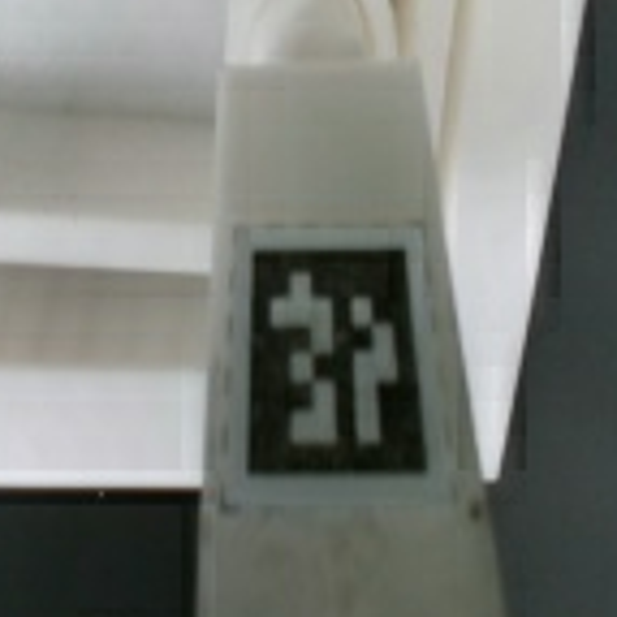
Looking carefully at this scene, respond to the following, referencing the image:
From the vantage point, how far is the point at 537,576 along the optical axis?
228 mm

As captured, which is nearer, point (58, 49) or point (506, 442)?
point (58, 49)

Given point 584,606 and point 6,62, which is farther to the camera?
point 584,606

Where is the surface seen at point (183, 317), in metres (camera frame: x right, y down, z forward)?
(-0.030, 0.001, 0.162)

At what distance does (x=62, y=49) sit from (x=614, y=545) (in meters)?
0.187

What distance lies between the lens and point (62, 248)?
0.145 m

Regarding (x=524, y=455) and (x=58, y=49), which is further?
(x=524, y=455)

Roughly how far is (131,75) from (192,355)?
40mm

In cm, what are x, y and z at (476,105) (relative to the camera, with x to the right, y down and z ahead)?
(3.3, -2.3, 13.7)

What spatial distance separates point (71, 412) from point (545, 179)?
0.111m

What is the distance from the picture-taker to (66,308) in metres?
0.160

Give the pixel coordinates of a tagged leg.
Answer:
[334,347]

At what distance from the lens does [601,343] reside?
196mm

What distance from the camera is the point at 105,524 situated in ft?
0.696

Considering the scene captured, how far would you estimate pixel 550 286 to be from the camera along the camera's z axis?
0.188 m

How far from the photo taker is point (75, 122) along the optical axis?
16.1 centimetres

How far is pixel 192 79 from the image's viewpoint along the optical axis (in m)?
0.162

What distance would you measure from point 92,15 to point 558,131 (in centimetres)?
10.2
